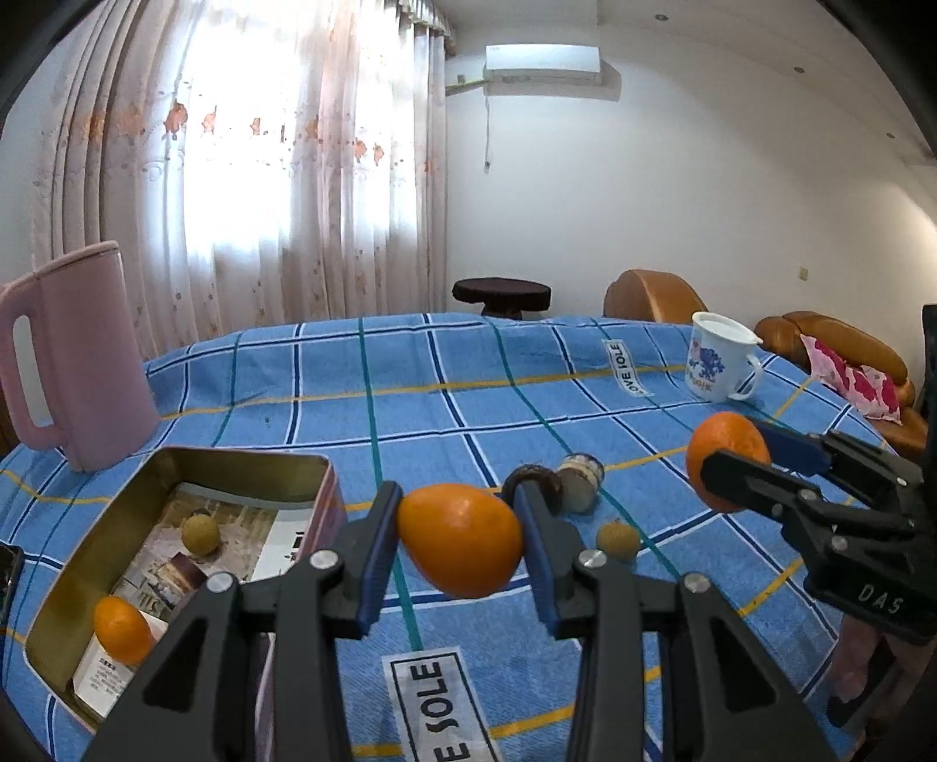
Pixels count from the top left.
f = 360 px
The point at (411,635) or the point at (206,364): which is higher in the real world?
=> point at (206,364)
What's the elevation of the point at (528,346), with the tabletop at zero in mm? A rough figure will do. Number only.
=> 35
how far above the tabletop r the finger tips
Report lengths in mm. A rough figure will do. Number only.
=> 79
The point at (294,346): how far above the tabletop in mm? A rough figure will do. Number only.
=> 44
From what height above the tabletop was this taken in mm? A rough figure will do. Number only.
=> 171
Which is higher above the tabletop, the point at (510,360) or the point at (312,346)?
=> point at (312,346)
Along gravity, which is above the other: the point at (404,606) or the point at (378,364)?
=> point at (378,364)
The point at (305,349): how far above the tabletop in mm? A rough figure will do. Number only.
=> 40
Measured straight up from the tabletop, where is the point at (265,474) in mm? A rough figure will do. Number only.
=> 28
